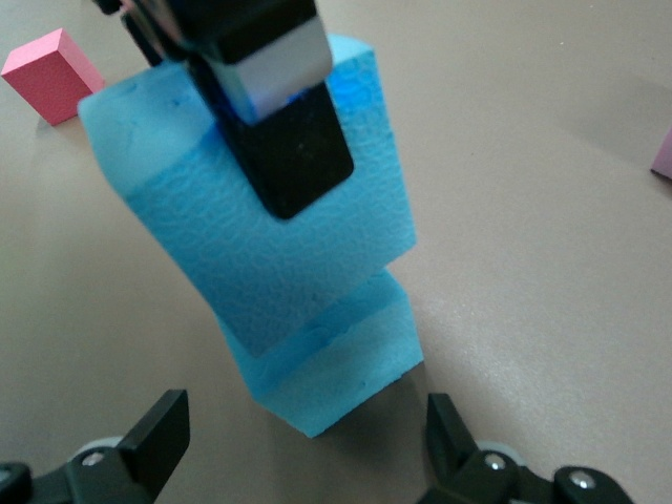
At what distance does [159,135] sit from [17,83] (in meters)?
0.41

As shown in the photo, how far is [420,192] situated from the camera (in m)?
0.23

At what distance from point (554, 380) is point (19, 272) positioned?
34.2cm

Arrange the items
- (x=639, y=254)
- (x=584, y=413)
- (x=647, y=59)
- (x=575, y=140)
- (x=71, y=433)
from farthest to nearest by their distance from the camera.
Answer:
1. (x=647, y=59)
2. (x=575, y=140)
3. (x=71, y=433)
4. (x=639, y=254)
5. (x=584, y=413)

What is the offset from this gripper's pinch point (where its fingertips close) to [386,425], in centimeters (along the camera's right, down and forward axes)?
(3.1, 1.1, 0.3)

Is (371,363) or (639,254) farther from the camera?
(639,254)

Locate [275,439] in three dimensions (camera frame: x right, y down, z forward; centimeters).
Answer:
(-2.7, 8.0, 17.5)

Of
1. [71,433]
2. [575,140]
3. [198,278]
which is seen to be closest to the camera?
[198,278]

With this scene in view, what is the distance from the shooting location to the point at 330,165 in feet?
0.30

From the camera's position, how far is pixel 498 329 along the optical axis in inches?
6.98

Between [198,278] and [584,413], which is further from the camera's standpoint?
[584,413]

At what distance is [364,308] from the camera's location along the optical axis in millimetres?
133

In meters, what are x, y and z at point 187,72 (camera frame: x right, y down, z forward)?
(-0.029, -0.035, 0.077)

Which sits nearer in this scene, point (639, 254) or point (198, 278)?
point (198, 278)

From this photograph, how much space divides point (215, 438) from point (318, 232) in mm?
129

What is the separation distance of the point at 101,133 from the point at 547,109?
0.811 feet

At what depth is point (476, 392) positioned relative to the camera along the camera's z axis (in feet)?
0.54

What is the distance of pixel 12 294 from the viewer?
27.7cm

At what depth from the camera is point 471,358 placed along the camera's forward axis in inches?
6.82

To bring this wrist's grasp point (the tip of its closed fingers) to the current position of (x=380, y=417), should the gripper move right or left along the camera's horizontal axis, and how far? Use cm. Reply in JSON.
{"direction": "right", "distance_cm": 2.8}

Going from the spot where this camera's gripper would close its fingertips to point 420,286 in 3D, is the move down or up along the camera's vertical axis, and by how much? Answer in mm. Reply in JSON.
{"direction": "up", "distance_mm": 44}

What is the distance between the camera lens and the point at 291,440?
0.17 m

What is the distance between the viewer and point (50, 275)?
277mm

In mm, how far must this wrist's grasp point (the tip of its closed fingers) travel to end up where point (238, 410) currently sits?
44

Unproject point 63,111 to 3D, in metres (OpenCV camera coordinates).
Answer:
(-0.275, -0.142, 0.401)

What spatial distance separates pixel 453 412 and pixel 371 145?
0.09 metres

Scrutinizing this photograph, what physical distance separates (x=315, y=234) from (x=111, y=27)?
23.59 inches
